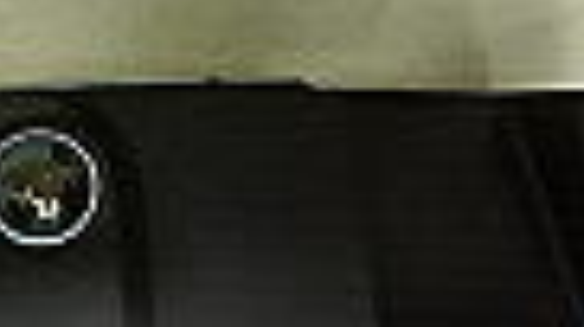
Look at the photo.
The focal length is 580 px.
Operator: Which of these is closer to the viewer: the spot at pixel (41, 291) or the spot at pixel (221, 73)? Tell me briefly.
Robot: The spot at pixel (41, 291), it seems.
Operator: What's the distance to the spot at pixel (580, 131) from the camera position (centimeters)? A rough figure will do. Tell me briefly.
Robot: That's 44 cm.
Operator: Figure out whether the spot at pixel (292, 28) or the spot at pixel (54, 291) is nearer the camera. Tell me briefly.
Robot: the spot at pixel (54, 291)
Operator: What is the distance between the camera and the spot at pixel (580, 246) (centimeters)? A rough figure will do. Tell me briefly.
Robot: The depth is 43 cm.
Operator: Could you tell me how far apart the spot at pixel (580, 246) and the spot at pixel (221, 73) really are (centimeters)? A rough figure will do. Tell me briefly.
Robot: approx 38 cm
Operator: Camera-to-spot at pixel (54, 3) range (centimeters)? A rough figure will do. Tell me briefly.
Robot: Around 56 cm.
